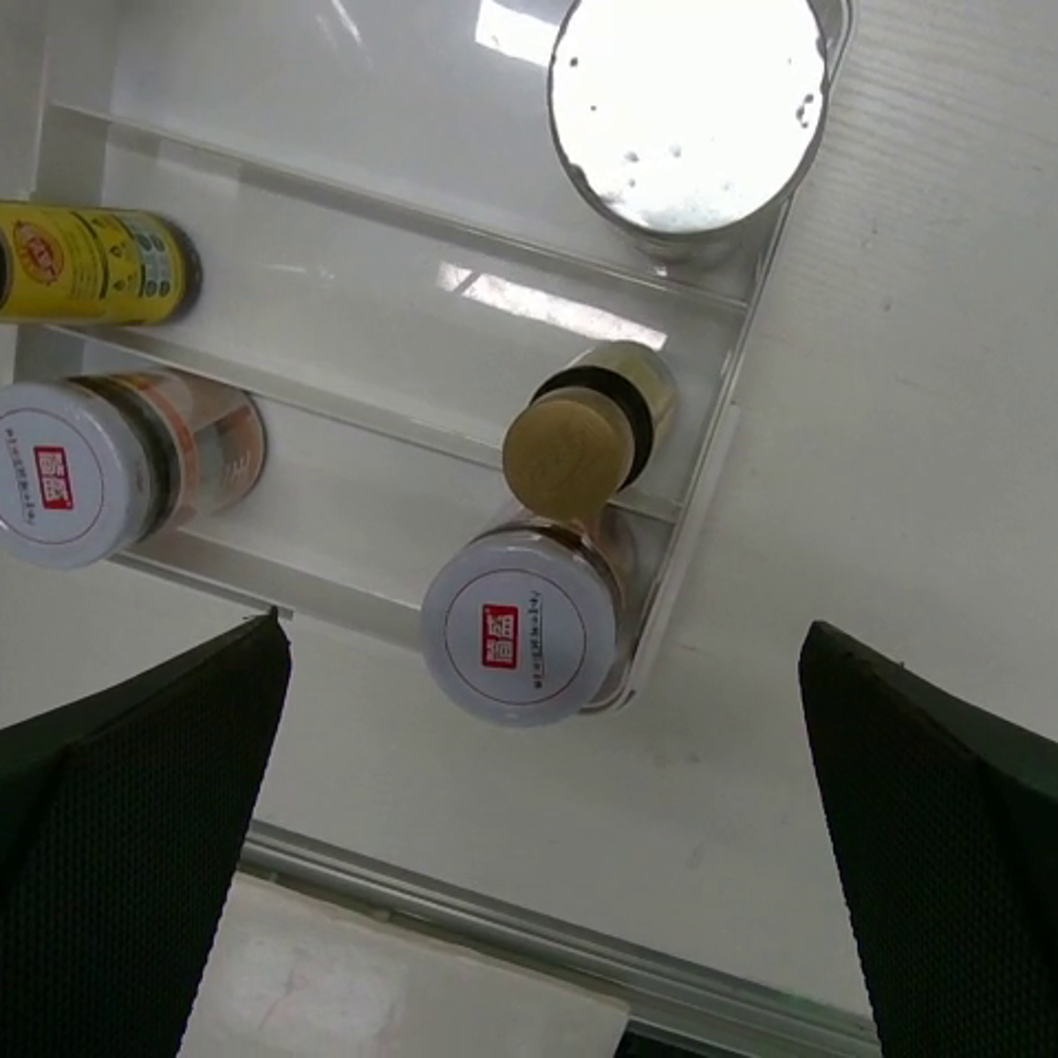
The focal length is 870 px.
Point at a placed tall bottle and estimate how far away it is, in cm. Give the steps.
Location: (688, 100)
Edges: (552, 130), (823, 130)
Size in the image = 823 - 552 = 271 px
True size ≈ 5.5 cm
Distance from the camera = focal length · true size / size in the image = 870 · 5.5 / 271 = 17.7 cm
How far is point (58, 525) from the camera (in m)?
0.28
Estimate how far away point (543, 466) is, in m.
0.20
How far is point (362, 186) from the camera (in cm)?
33.2
